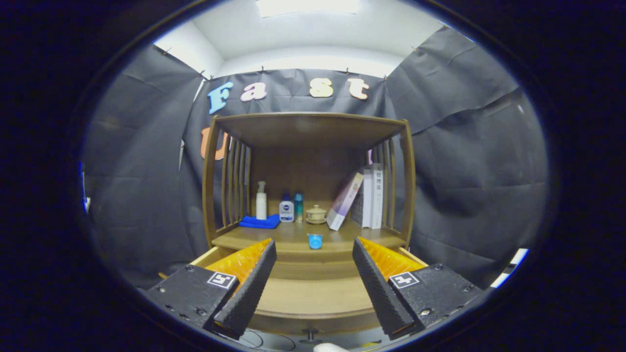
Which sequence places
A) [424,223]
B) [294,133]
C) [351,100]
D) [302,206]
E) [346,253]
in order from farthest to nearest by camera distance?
[351,100]
[424,223]
[302,206]
[294,133]
[346,253]

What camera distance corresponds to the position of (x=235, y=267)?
8.1cm

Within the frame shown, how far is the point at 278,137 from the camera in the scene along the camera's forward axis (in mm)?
530

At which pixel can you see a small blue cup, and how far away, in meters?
[316, 241], 0.354 meters

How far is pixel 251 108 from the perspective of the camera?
1061 millimetres

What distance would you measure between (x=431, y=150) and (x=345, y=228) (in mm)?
761

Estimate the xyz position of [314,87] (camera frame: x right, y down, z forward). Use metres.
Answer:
(-0.028, -0.910, 1.152)

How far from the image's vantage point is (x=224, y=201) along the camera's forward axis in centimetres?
41.8

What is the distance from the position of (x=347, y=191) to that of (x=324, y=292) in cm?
38.2

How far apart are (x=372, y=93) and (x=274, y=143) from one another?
1141 millimetres

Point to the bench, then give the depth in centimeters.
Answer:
[294, 237], 44.5 centimeters

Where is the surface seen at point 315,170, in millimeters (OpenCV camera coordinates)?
(-8, -40, 697)

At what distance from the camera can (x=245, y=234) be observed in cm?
41.9

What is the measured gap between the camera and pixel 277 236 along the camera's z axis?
43.9cm

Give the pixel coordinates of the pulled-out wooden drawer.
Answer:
(313, 296)

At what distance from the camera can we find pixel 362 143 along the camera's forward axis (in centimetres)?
60.5

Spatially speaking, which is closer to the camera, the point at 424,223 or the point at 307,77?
the point at 424,223

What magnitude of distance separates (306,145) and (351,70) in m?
1.314

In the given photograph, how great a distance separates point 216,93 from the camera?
0.997 metres

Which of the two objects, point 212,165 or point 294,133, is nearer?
point 212,165
